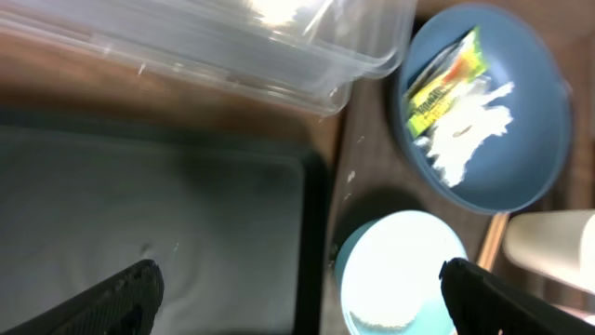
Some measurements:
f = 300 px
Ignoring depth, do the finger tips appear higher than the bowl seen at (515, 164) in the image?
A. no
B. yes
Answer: A. no
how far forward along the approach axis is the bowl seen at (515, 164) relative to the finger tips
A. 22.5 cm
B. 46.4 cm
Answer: A. 22.5 cm
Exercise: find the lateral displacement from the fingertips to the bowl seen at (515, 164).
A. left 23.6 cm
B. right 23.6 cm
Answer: B. right 23.6 cm
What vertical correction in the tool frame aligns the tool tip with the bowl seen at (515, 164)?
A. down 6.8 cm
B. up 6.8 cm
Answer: A. down 6.8 cm
